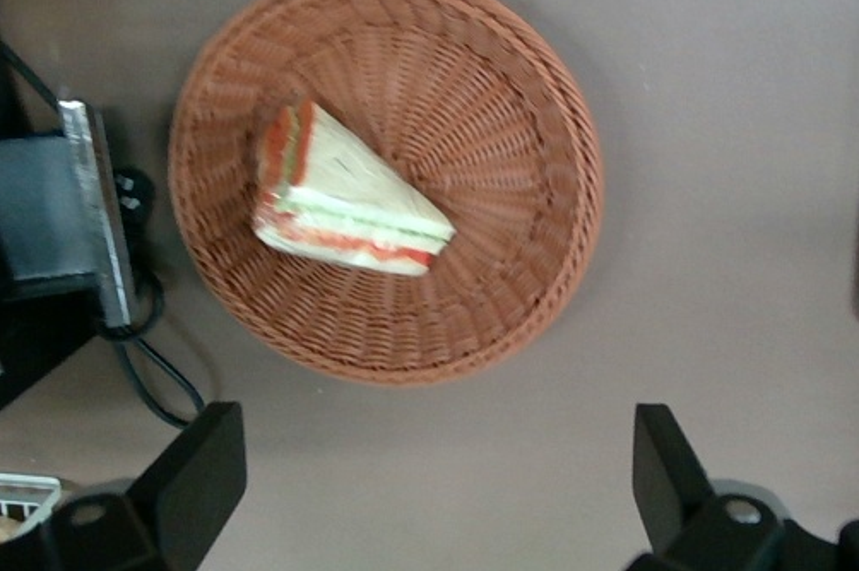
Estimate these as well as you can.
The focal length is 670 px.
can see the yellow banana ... No
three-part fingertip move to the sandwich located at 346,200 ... 7.5 centimetres to the left, 1.3 centimetres up, 24.0 centimetres forward
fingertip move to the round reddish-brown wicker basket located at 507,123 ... 2.3 centimetres to the right, 5.4 centimetres up, 32.5 centimetres forward
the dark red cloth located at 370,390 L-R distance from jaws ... Can't see any dark red cloth
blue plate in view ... No
